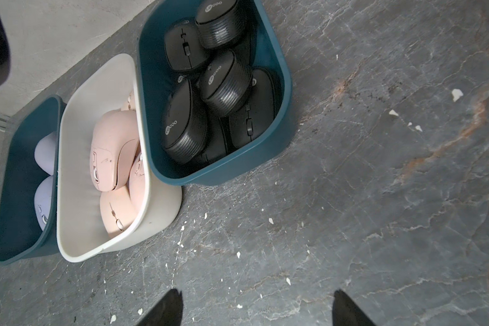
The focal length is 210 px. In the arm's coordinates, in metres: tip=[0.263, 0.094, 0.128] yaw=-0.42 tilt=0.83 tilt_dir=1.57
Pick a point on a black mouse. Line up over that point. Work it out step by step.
Black mouse: at (186, 54)
Spot straight below the gripper: (311, 270)
Error right in the image ≈ -0.125 m
Error up in the image ≈ 0.228 m
Image right, in the arm's axes = (cos(yaw), sin(yaw)) = (cos(-0.42), sin(-0.42)) = (0.913, -0.408)
Image up, in the arm's axes = (-sin(yaw), cos(yaw)) = (0.408, 0.913)
Move = error right * image right + error up * image up = -0.125 * (0.913, -0.408) + 0.228 * (0.408, 0.913) = (-0.021, 0.259) m
Target = tip + move = (0.263, 0.094) + (-0.021, 0.259) = (0.242, 0.353) m
Length of the move = sqrt((-0.021)^2 + 0.259^2) = 0.260 m
Lined up before the move (within 0.02 m)? 0.260 >= 0.02, so no
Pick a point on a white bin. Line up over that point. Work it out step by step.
White bin: at (84, 239)
Spot straight below the gripper: (311, 270)
Error right in the image ≈ -0.287 m
Error up in the image ≈ 0.024 m
Image right, in the arm's axes = (cos(yaw), sin(yaw)) = (cos(-0.42), sin(-0.42)) = (0.913, -0.408)
Image up, in the arm's axes = (-sin(yaw), cos(yaw)) = (0.408, 0.913)
Move = error right * image right + error up * image up = -0.287 * (0.913, -0.408) + 0.024 * (0.408, 0.913) = (-0.252, 0.139) m
Target = tip + move = (0.263, 0.094) + (-0.252, 0.139) = (0.011, 0.233) m
Length of the move = sqrt((-0.252)^2 + 0.139^2) = 0.288 m
Lined up before the move (within 0.02 m)? 0.288 >= 0.02, so no
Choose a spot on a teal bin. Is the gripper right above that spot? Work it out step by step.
Teal bin: at (157, 79)
Spot straight below the gripper: (311, 270)
Error right in the image ≈ -0.181 m
Error up in the image ≈ 0.218 m
Image right, in the arm's axes = (cos(yaw), sin(yaw)) = (cos(-0.42), sin(-0.42)) = (0.913, -0.408)
Image up, in the arm's axes = (-sin(yaw), cos(yaw)) = (0.408, 0.913)
Move = error right * image right + error up * image up = -0.181 * (0.913, -0.408) + 0.218 * (0.408, 0.913) = (-0.076, 0.273) m
Target = tip + move = (0.263, 0.094) + (-0.076, 0.273) = (0.187, 0.367) m
Length of the move = sqrt((-0.076)^2 + 0.273^2) = 0.283 m
Lined up (within 0.02 m)? 0.283 >= 0.02, so no
